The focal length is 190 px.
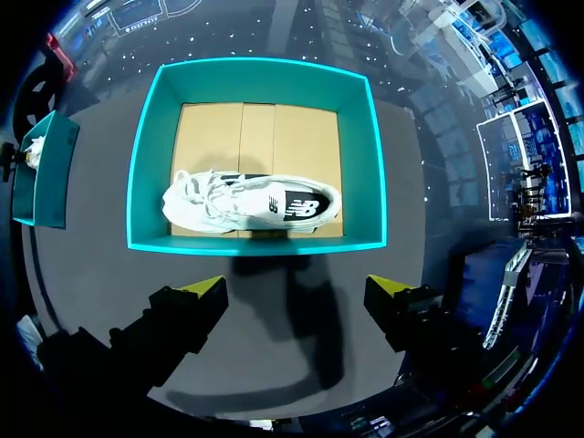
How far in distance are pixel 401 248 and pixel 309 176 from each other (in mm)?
299

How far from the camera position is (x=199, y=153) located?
33.8 cm

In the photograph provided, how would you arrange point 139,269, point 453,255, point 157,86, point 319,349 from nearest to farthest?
point 157,86 → point 139,269 → point 319,349 → point 453,255

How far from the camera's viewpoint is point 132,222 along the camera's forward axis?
0.19 m

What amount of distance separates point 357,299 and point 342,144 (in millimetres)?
351

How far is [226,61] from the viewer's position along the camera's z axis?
0.23 metres

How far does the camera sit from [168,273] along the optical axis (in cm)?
31.6

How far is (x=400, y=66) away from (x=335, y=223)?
68.9cm

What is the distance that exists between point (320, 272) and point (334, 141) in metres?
0.28

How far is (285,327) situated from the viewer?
362 millimetres

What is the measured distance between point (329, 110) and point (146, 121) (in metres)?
0.38

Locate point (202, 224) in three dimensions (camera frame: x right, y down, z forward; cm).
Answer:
(-14.9, 2.3, 28.1)

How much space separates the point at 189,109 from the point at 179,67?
0.13m

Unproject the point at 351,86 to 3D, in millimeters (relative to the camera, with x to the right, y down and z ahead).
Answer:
(105, -235, 301)

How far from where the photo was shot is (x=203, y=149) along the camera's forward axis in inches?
13.38

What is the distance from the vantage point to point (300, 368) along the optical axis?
36.2 centimetres

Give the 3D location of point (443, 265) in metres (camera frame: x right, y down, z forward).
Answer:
(1.270, 0.470, 1.257)

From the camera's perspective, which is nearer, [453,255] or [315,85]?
[315,85]

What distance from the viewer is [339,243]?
281mm

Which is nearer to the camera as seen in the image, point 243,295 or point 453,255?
point 243,295

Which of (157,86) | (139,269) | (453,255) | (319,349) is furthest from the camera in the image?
(453,255)

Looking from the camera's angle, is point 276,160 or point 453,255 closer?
point 276,160

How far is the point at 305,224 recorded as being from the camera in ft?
0.92
